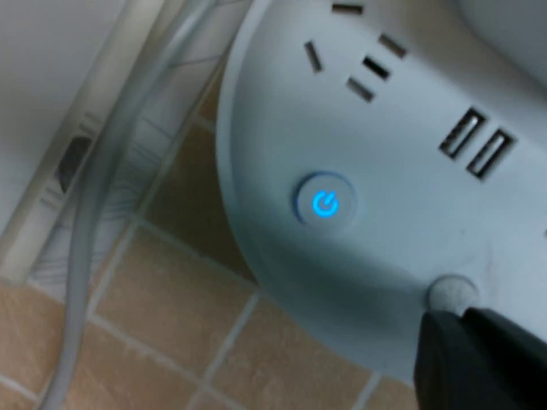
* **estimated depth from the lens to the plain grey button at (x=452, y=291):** 5 inches
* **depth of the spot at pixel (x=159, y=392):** 7 inches
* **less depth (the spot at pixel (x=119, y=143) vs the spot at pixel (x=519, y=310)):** the spot at pixel (x=519, y=310)
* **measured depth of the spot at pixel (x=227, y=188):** 5 inches
